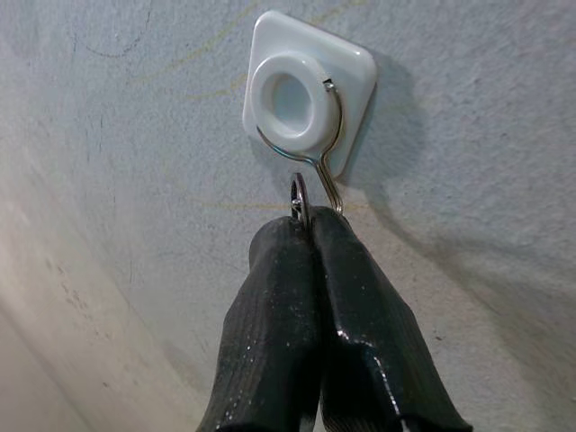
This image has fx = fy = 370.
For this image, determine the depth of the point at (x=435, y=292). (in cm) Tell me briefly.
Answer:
Around 12.5cm.
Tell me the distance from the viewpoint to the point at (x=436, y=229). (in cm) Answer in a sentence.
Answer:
I'd say 11.3cm.
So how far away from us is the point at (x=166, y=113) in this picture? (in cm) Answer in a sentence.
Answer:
It's 16.7cm away.
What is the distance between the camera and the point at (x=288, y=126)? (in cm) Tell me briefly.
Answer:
Looks like 12.0cm.
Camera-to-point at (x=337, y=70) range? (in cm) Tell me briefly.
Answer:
Estimated at 10.4cm.
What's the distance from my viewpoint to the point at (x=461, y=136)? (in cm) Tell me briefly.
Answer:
9.7cm.
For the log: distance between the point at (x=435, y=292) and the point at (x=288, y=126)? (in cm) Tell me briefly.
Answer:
approx 7.4cm
